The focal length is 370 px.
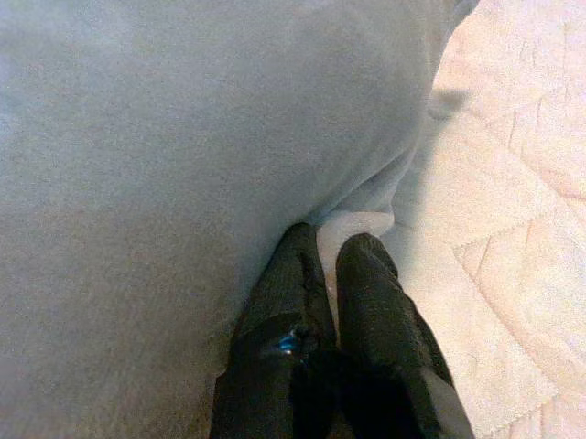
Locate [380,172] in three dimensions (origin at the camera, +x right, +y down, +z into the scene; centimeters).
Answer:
(2.6, -1.4, 11.1)

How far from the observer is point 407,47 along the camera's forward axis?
110 mm

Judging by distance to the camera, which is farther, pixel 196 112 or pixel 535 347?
pixel 535 347

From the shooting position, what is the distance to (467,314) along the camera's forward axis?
213mm

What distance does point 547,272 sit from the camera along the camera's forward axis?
218mm

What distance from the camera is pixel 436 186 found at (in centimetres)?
28.4

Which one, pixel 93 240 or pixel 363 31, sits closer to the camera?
pixel 93 240

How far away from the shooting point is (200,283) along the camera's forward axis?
6.8 cm

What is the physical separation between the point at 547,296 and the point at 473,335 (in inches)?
1.87

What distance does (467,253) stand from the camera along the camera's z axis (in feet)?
0.783

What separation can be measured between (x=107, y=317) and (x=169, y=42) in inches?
2.17

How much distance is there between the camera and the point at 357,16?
0.314 feet

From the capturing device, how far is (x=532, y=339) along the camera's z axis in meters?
0.196

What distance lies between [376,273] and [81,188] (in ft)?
0.183

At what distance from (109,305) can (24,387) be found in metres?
0.016

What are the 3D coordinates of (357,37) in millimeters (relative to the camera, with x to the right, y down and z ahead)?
(16, -46, 94)

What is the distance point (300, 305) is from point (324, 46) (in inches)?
2.42

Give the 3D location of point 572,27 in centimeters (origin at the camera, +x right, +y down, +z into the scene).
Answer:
(28.9, -19.8, 38.6)

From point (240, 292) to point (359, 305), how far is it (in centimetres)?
2.3

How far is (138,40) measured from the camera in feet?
0.248

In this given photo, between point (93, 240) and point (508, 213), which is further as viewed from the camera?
point (508, 213)

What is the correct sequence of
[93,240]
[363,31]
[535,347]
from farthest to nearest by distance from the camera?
1. [535,347]
2. [363,31]
3. [93,240]

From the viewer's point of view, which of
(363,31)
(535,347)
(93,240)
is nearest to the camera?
(93,240)
